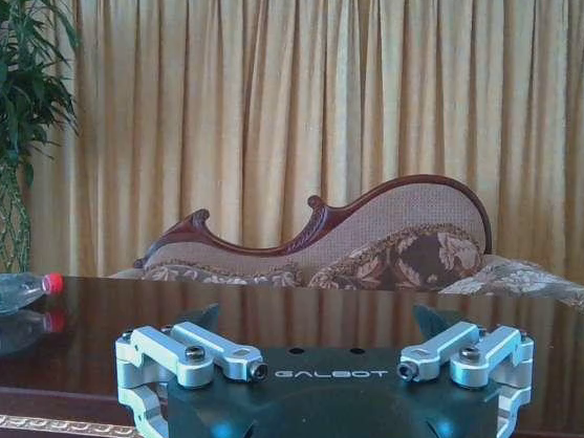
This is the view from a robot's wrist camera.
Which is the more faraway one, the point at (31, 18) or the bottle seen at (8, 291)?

point at (31, 18)

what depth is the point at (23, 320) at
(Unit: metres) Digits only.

0.58

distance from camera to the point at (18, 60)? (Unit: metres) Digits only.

1.97

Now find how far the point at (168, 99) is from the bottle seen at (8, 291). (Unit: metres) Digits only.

2.18

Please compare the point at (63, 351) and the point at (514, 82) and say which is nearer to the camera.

point at (63, 351)

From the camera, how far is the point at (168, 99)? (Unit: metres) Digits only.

2.57

